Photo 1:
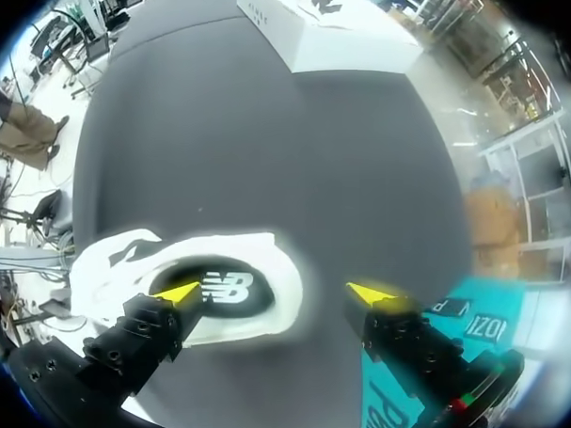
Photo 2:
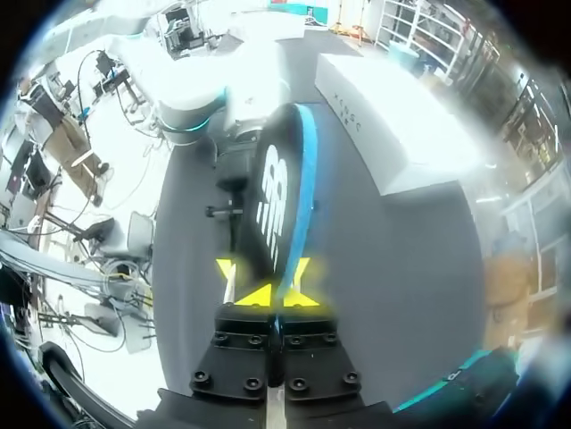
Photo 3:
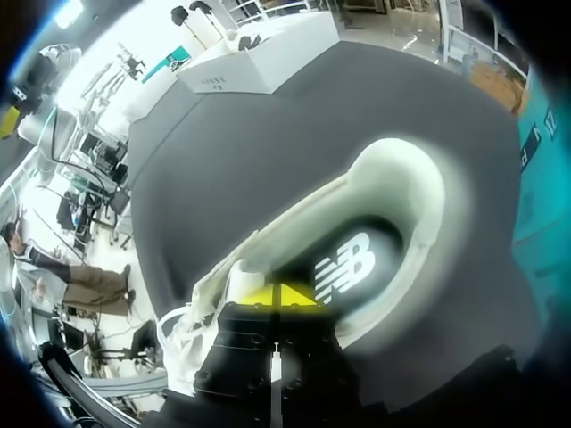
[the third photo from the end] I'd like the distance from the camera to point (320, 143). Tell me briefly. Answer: Roughly 246 mm.
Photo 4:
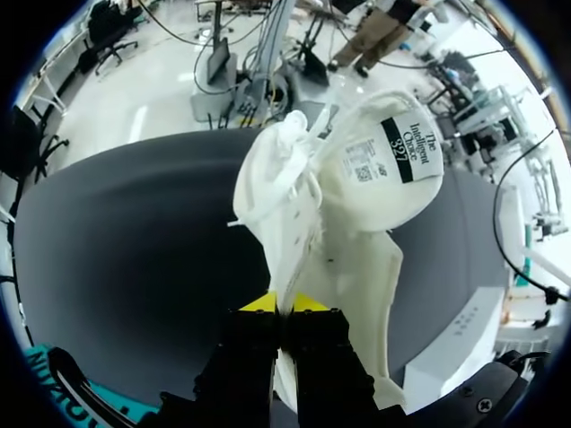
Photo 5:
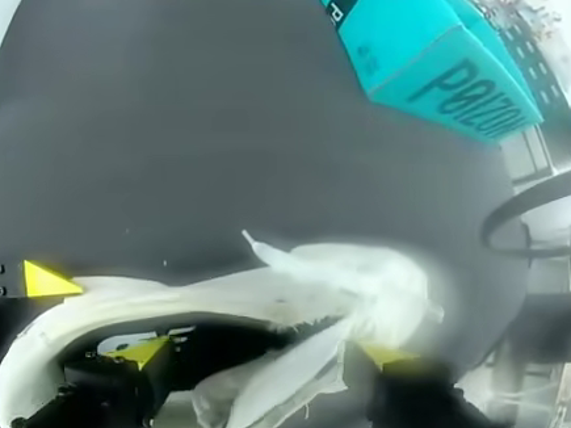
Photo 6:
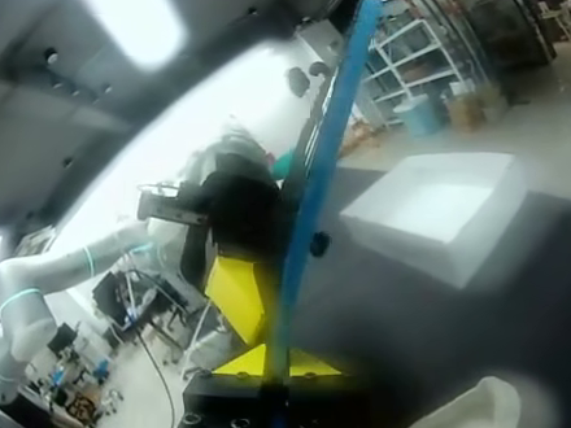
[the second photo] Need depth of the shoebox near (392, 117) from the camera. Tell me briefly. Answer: The depth is 242 mm.
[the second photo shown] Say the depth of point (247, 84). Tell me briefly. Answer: Somewhere near 205 mm.
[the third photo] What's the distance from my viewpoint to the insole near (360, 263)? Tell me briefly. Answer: About 118 mm.
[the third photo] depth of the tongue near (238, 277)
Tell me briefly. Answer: Close to 100 mm.
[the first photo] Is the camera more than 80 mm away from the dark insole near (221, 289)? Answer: Yes
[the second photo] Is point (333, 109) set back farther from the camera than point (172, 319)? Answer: Yes
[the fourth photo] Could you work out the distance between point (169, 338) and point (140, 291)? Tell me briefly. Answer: Best guess: 64 mm.
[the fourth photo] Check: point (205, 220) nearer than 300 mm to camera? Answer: Yes
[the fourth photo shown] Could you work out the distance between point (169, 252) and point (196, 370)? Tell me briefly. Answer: Estimated: 151 mm.
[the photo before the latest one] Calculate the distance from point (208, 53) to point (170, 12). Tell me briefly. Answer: I'd say 82 mm.
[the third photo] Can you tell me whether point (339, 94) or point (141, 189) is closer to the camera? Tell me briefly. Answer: It looks like point (339, 94) is nearer.
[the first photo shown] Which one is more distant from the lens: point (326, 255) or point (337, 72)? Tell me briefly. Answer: Point (337, 72) is the farther one.
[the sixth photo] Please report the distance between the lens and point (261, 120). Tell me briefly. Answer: 4413 mm from the camera.
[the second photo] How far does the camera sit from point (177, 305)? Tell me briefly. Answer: Close to 240 mm.
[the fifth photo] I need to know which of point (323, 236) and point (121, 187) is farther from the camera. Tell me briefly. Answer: That would be point (323, 236).
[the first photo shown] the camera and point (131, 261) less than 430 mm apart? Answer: Yes
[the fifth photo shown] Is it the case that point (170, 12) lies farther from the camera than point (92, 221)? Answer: Yes
